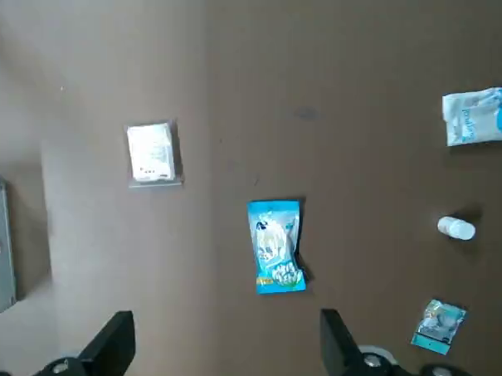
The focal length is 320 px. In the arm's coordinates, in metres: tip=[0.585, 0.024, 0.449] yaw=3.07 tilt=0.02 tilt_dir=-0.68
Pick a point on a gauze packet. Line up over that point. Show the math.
Gauze packet: pixel (273, 219)
Spot straight below the gripper: (247, 205)
Gap right in the image ~ 0.047 m
Gap up in the image ~ -0.026 m
Image right, in the arm's axes = (cos(yaw), sin(yaw)) = (cos(3.07), sin(3.07)) = (-0.997, 0.072)
Image up, in the arm's axes = (-sin(yaw), cos(yaw)) = (-0.072, -0.997)
Move = gap right * image right + gap up * image up = 0.047 * (-0.997, 0.072) + (-0.026) * (-0.072, -0.997) = (-0.045, 0.029) m
Target = tip + move = (0.585, 0.024) + (-0.045, 0.029) = (0.540, 0.053) m
Distance to move = sqrt((-0.045)**2 + 0.029**2) = 0.054 m
Already lined up (within 0.02 m)? 0.054 >= 0.02, so no
